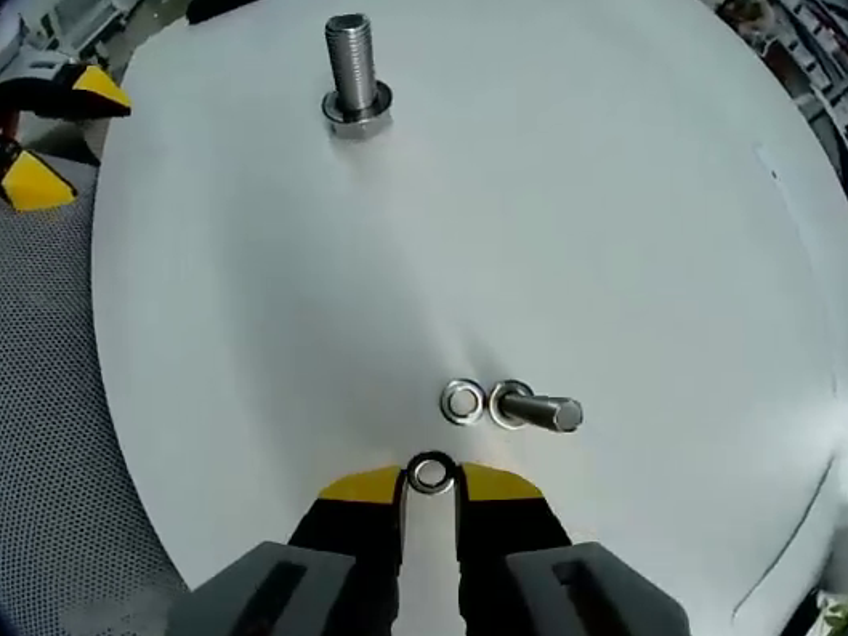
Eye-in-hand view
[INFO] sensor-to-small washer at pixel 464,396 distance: 14 centimeters
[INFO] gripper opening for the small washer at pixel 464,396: 2 centimeters
